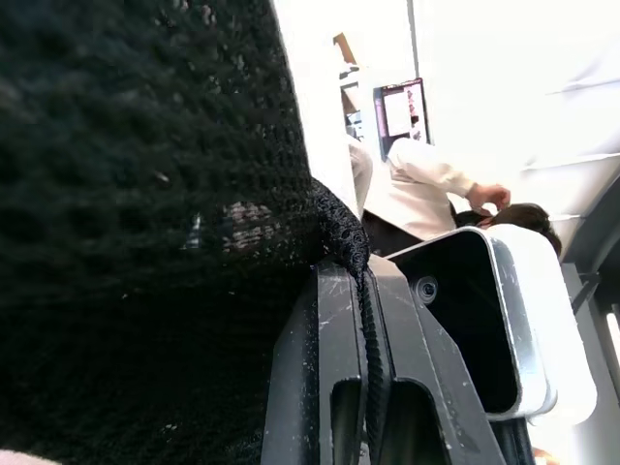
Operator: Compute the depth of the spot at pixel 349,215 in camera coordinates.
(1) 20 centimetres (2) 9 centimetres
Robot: 2
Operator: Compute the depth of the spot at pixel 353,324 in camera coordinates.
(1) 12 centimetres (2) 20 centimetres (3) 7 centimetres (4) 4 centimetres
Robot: 3
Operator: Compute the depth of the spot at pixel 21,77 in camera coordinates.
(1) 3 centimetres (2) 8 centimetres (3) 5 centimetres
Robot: 3
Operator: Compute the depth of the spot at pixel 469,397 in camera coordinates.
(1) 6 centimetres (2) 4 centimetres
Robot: 1
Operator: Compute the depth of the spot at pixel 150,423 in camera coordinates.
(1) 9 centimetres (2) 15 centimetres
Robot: 1
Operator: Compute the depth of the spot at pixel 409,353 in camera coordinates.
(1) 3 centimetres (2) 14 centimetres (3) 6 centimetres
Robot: 3
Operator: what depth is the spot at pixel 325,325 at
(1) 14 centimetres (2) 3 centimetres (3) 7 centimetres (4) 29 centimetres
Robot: 3
